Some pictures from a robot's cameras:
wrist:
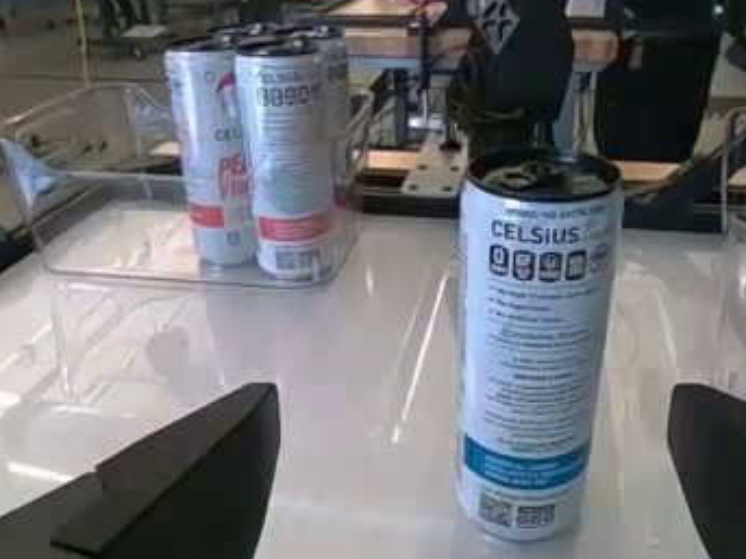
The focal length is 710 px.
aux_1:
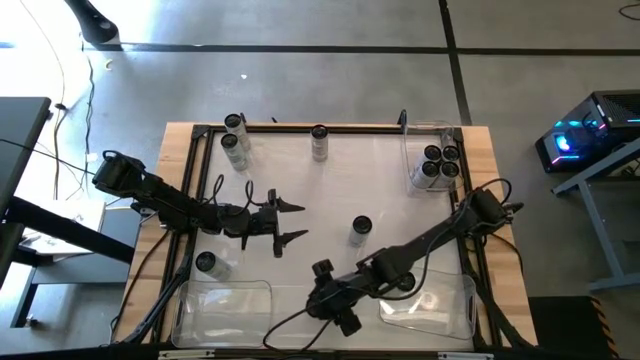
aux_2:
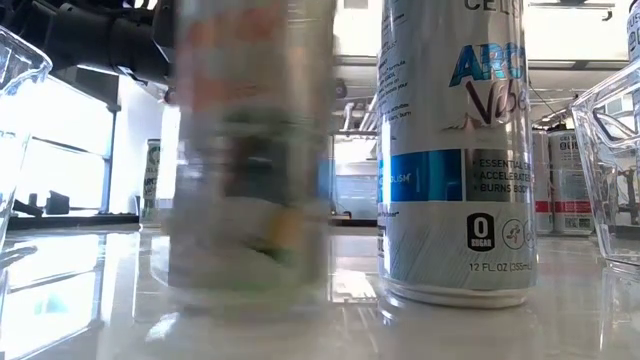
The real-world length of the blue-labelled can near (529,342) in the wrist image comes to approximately 16cm.
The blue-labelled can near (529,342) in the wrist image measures 5cm across.
